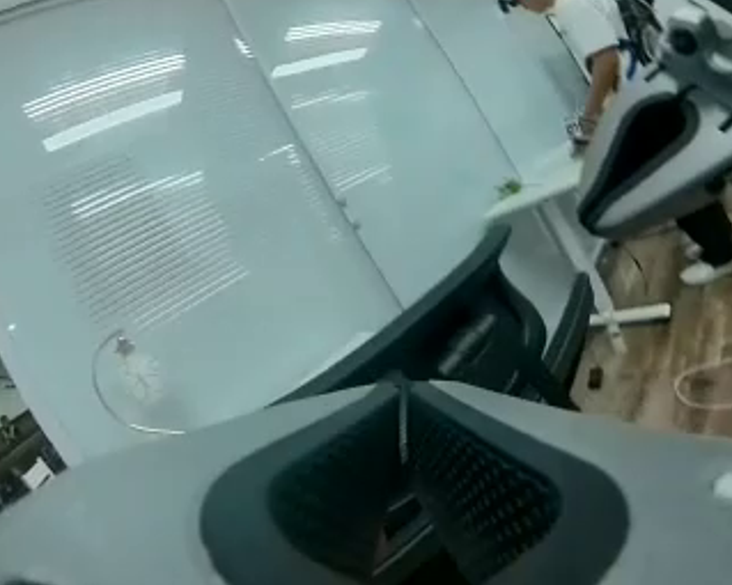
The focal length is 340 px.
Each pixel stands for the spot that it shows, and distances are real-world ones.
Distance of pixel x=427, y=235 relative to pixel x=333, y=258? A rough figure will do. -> 41 centimetres.
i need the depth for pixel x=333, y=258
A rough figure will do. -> 117 centimetres.
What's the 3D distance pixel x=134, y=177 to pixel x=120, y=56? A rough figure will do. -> 45 centimetres.
